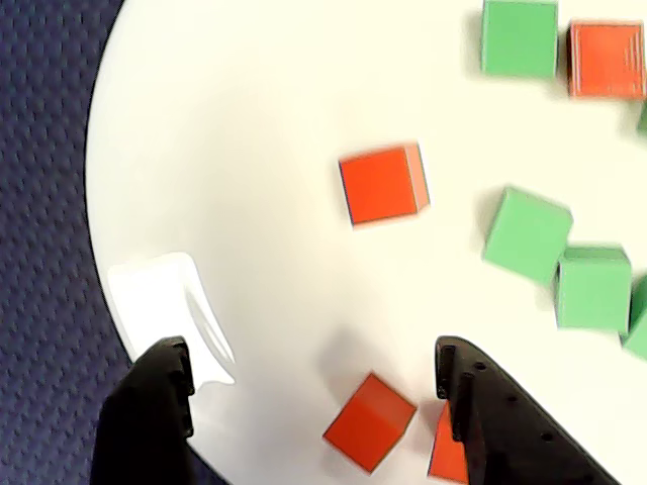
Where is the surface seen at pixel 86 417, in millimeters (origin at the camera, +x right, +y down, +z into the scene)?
(-142, 92, 236)

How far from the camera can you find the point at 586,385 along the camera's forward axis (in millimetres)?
183

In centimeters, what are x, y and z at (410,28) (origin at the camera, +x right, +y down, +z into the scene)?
(1.6, -7.4, 18.2)

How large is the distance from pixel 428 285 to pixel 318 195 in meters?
0.051

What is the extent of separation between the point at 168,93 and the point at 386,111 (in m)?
0.094

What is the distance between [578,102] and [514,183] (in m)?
0.037

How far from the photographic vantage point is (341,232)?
20.1 cm

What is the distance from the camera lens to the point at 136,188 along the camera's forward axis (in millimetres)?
222

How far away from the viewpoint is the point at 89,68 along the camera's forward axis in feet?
0.713

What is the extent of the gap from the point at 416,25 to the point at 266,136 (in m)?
0.069

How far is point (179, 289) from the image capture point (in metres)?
0.224

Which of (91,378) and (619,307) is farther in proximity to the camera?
(91,378)

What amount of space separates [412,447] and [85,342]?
0.520ft

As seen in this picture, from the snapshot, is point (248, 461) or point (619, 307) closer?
point (619, 307)

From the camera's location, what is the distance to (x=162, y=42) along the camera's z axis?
20.9cm

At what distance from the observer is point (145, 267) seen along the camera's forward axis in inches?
8.91

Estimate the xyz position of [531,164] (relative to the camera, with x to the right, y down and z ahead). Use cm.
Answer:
(5.6, -2.5, 17.9)

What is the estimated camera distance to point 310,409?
0.215 m

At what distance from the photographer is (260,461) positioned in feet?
0.744

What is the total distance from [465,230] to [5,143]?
0.752 feet
